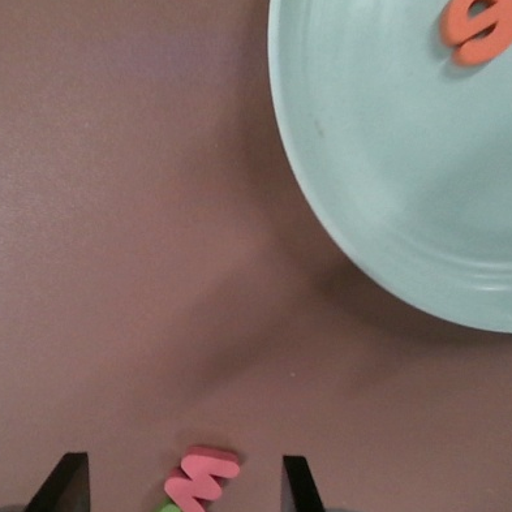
fingertips → the plate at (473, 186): 15.0 cm
